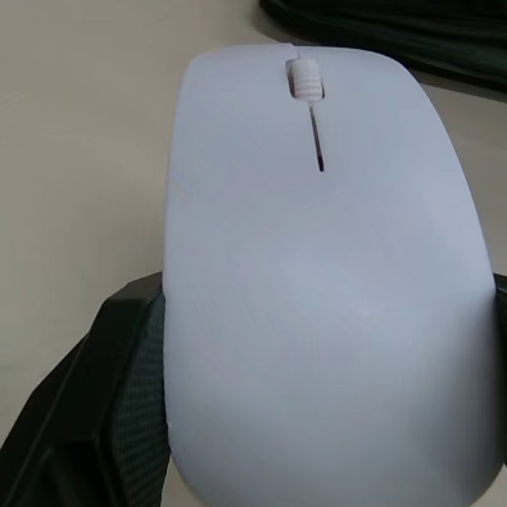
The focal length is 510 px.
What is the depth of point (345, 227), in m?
0.086
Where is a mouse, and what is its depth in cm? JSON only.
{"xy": [334, 384], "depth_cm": 7.4}
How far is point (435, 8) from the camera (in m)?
0.270
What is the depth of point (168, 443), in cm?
7.7
